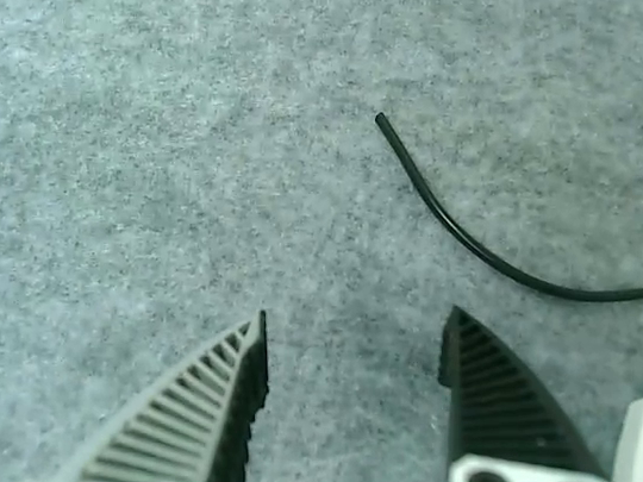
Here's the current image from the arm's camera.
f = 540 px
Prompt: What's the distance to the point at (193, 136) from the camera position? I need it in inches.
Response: 7.8

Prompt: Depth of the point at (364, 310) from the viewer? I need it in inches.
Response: 7.2

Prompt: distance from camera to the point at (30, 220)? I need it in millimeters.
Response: 187

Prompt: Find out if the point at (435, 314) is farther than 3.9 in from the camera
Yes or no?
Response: yes

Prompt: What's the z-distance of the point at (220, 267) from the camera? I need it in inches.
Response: 7.3

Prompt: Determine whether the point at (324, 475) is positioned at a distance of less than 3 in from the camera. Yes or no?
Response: no

